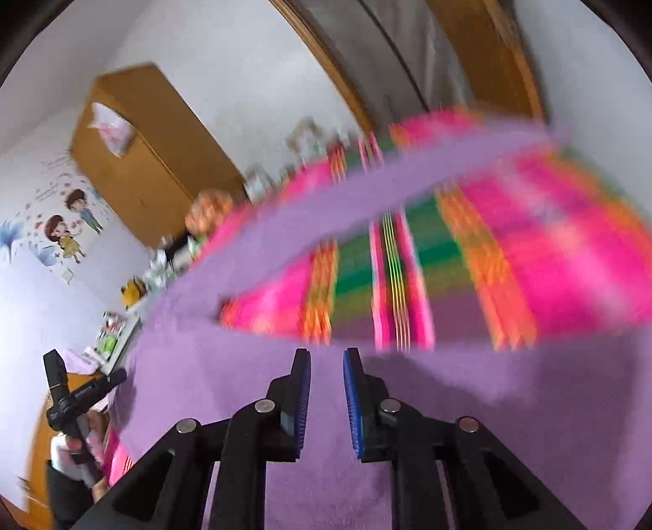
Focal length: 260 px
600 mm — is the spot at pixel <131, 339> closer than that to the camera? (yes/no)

no

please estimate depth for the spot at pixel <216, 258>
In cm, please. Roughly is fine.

44

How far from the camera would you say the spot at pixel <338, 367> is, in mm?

154

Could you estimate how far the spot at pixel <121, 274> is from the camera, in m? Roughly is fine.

1.52

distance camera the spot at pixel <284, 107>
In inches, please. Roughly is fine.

57

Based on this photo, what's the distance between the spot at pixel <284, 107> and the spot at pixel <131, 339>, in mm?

1703

